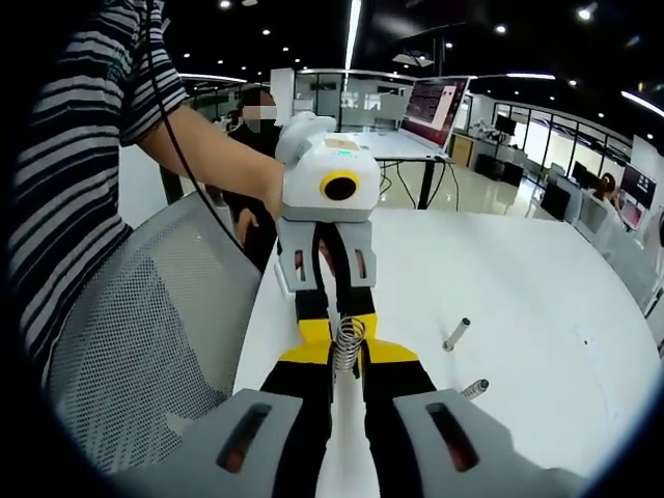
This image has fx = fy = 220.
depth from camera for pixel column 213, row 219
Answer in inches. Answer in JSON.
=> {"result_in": 11}
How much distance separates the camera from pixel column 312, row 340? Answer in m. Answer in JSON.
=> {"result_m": 0.14}
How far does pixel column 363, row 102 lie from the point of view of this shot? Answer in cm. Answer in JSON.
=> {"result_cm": 458}
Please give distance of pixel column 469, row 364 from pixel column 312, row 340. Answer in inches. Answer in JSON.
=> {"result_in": 9}
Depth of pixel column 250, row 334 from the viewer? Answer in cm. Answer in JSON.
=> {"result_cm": 25}
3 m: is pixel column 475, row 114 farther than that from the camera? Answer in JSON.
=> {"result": true}
